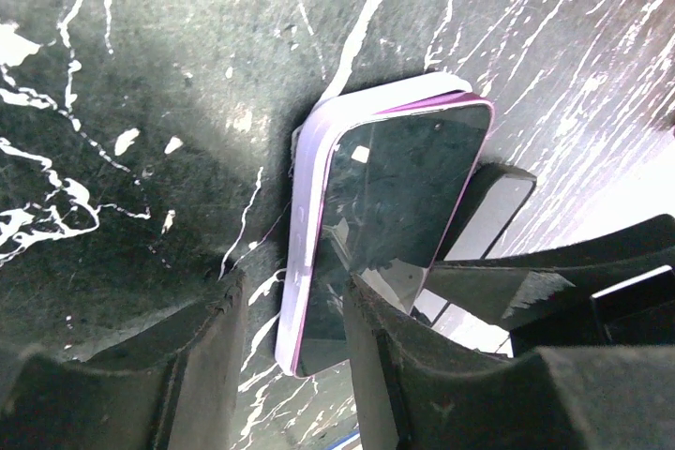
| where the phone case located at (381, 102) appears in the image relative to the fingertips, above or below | above |
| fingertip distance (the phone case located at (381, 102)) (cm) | 7 |
